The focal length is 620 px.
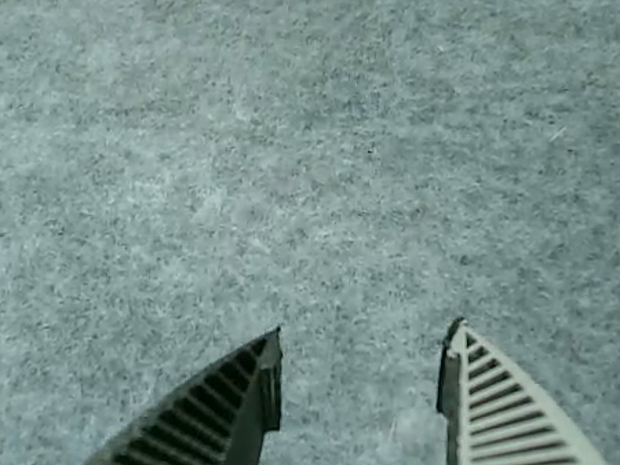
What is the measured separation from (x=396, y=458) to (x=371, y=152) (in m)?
0.088

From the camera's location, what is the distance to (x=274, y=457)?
155mm

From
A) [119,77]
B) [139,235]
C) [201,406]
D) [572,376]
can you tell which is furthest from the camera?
[119,77]

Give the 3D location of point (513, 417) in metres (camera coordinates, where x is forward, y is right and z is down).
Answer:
(0.102, 0.033, 0.030)

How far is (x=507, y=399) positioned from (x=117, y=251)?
0.129 meters

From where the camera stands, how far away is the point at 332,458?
15.2cm

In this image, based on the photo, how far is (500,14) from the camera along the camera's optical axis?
19.9 cm

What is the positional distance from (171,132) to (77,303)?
6.3cm

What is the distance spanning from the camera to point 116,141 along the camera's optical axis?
21.1cm

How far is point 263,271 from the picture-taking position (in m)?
0.179

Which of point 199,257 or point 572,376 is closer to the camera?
point 572,376

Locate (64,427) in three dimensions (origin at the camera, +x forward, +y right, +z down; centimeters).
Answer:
(17.2, -6.8, 5.4)

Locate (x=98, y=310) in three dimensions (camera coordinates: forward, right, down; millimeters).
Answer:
(185, -63, 23)

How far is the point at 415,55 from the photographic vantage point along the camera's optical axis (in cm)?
19.9

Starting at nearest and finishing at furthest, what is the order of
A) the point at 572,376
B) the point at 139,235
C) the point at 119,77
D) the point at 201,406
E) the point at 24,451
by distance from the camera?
the point at 201,406 → the point at 572,376 → the point at 24,451 → the point at 139,235 → the point at 119,77

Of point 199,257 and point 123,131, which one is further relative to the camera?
point 123,131

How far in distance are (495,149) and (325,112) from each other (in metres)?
0.053

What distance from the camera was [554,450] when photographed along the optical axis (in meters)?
0.093

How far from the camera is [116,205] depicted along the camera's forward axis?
20.0 centimetres

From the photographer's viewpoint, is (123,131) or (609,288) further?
(123,131)

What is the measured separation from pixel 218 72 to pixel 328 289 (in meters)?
0.090

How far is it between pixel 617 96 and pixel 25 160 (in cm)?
18.9

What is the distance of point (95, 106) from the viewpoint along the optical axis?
219 mm
